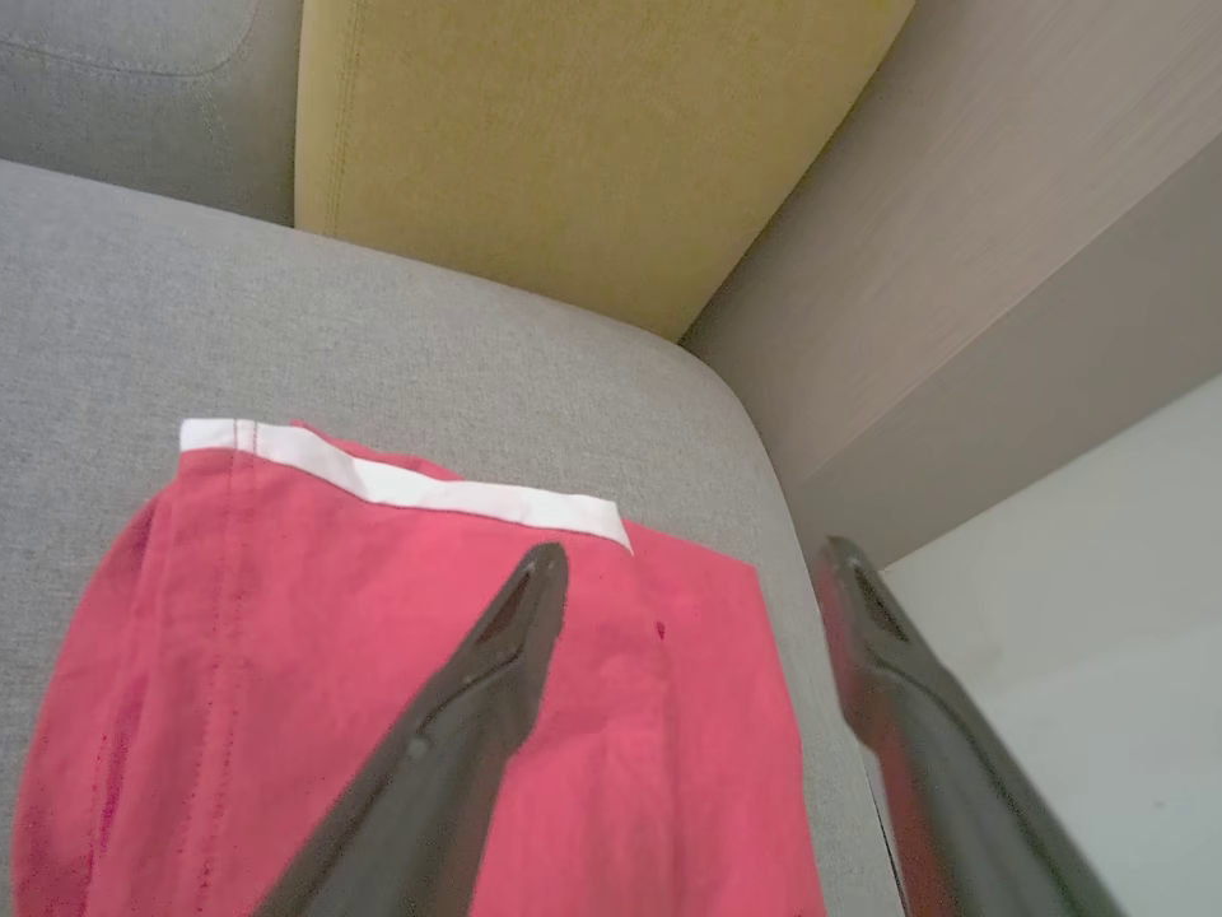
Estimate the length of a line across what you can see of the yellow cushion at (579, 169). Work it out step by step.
Physical size ≈ 32.4 cm
Edge pixels: (297, 169), (805, 169)
Size in pixels = 805 − 297 = 508 px
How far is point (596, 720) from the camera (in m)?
0.221
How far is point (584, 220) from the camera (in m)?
0.407
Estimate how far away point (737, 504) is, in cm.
37.8
